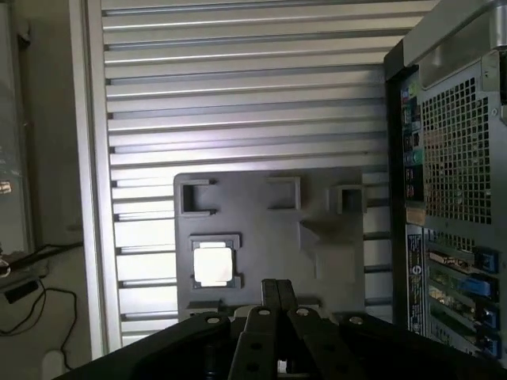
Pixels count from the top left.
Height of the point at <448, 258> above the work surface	85 mm
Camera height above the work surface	357 mm
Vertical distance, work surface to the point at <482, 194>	129 mm
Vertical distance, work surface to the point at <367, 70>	0 mm
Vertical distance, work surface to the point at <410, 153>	33 mm
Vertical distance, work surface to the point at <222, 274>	20 mm
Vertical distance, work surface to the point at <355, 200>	31 mm
